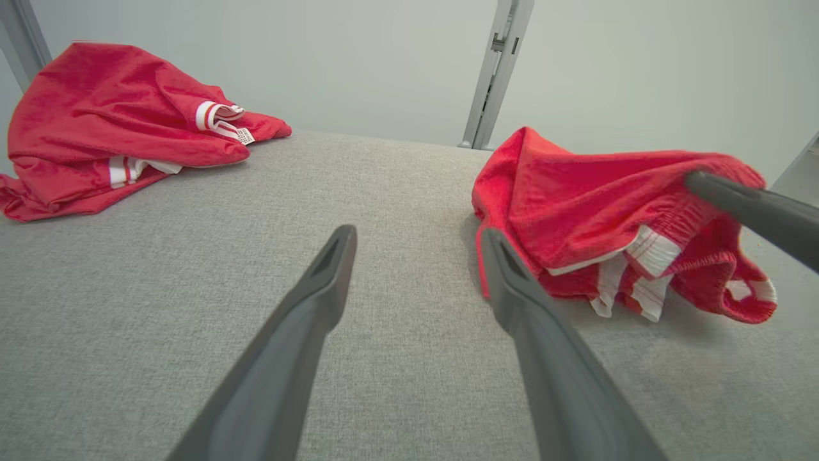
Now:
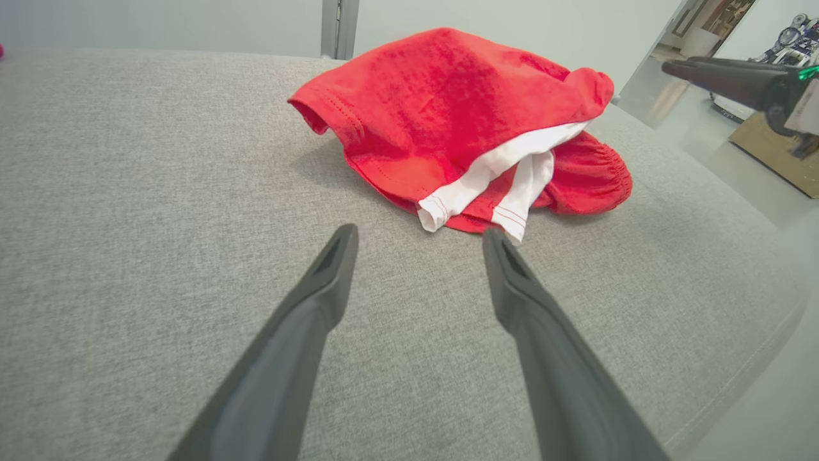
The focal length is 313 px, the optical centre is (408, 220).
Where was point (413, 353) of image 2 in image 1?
hidden
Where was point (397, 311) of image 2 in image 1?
hidden
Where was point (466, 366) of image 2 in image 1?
hidden
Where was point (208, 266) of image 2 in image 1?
[434, 295]
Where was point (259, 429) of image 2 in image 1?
on the gripper
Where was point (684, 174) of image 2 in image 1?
out of view
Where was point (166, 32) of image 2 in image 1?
[355, 117]
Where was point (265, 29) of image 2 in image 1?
[425, 118]
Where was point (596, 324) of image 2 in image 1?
[742, 414]
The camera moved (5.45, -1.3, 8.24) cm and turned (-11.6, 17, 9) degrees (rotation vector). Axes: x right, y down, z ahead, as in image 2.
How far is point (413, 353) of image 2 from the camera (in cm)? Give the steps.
In image 1: hidden, so can't triangulate
Estimated depth ≈ 15.6 cm
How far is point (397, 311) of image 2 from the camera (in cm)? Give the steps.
In image 1: hidden, so can't triangulate
Estimated depth ≈ 16.6 cm
